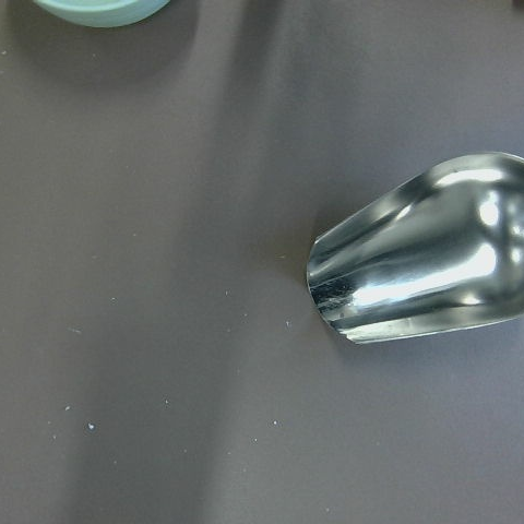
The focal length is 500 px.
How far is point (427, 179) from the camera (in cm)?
29.8
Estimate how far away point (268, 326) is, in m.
0.324
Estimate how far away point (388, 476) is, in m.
0.311
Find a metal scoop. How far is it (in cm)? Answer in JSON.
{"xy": [464, 248], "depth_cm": 29.6}
